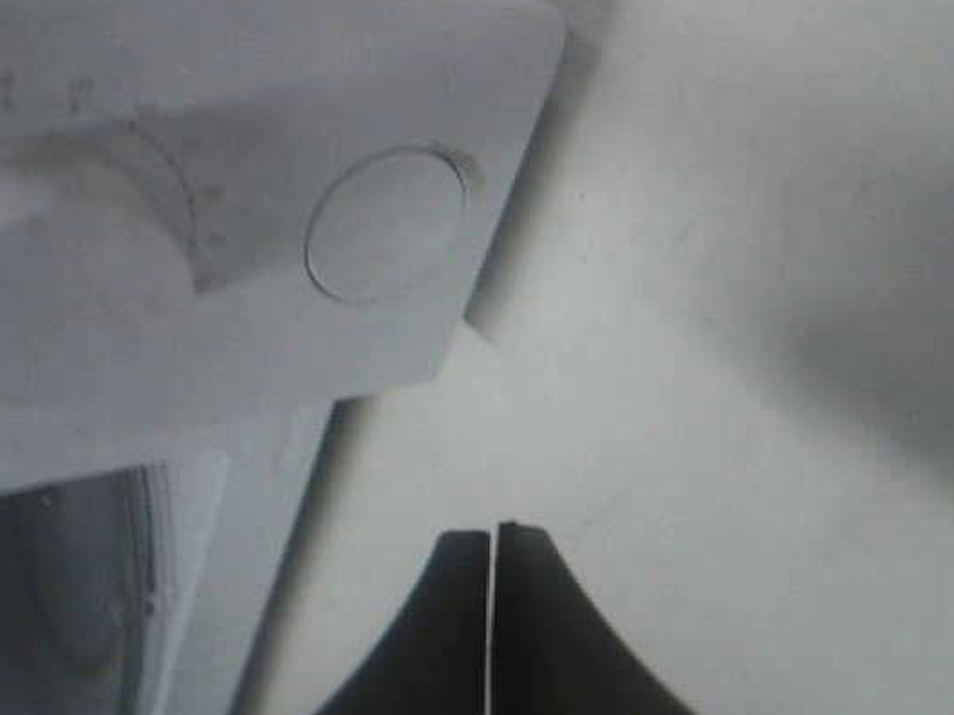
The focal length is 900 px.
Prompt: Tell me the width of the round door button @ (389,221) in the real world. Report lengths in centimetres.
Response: 3.5

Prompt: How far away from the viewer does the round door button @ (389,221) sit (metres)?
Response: 0.173

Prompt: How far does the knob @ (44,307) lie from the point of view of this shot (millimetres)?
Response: 125

